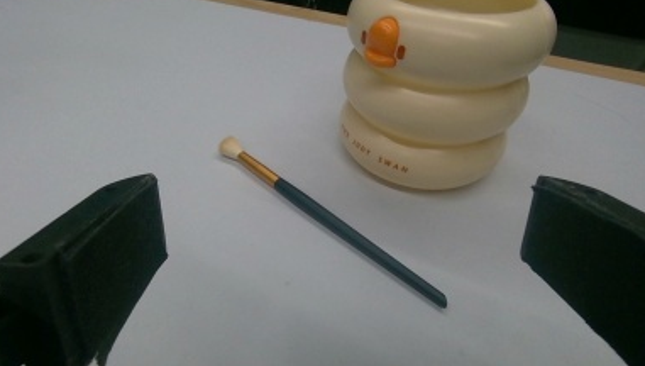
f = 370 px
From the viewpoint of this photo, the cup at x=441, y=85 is 17.1 centimetres away.
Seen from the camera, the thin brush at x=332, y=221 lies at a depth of 19.3 centimetres.
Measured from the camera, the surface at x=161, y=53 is 35.2 centimetres away.
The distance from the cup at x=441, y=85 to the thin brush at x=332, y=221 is 8.5 centimetres.
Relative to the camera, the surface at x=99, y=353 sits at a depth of 6.5 centimetres.
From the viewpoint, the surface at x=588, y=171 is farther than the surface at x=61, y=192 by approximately 3.5 centimetres.
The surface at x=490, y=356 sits 15.1 centimetres from the camera.
